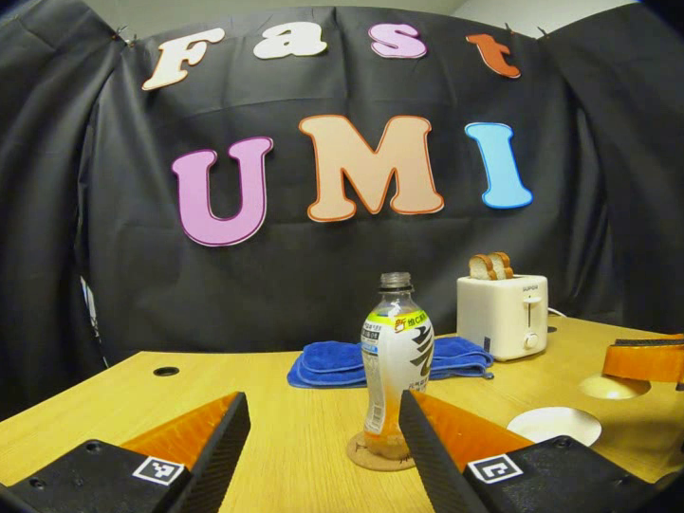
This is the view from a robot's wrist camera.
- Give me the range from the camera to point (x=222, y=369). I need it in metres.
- Somewhere near 0.538 metres.
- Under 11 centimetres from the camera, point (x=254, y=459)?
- No
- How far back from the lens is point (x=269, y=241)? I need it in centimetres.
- It's 72.7 centimetres away.
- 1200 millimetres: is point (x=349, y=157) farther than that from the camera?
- No
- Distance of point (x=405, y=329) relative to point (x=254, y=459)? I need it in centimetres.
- Straight line: 23.0 centimetres.
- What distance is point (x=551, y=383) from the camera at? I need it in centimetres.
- Roughly 34.9 centimetres.
